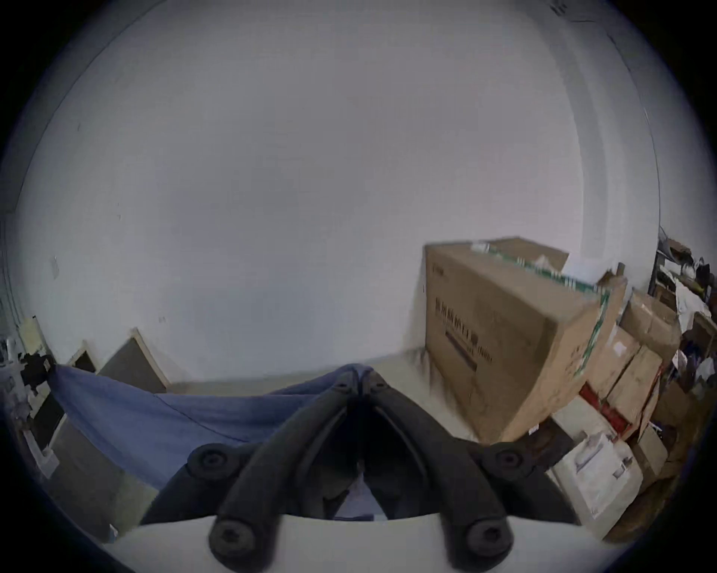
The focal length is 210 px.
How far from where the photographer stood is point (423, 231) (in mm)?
775

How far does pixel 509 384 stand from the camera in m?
0.395

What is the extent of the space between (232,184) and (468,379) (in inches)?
41.13

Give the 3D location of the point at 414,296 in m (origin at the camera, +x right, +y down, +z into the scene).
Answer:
(0.236, 0.038, 0.875)

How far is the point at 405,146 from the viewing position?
0.639 meters

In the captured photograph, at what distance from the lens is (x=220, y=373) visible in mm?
881

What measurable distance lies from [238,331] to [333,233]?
587 mm

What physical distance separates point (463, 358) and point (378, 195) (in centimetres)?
63.2

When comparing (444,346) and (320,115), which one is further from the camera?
(444,346)

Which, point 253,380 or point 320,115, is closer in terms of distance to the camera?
point 320,115

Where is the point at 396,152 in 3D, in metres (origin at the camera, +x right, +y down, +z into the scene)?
(0.132, -0.475, 0.646)

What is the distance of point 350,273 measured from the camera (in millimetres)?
796

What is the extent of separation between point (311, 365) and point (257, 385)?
28.1cm

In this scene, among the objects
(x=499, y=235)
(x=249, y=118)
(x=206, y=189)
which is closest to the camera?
(x=249, y=118)

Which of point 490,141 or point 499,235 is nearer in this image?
point 490,141

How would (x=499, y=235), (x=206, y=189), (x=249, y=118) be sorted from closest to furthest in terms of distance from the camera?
1. (x=249, y=118)
2. (x=206, y=189)
3. (x=499, y=235)

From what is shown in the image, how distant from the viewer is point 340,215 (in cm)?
71.0

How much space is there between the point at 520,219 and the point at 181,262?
4.988 ft

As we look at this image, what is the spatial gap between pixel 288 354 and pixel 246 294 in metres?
0.331

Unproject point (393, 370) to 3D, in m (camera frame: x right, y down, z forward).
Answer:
(0.151, 0.365, 0.877)

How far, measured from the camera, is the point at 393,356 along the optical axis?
0.957m

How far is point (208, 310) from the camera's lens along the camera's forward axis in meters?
0.761

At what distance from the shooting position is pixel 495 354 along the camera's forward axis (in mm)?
456
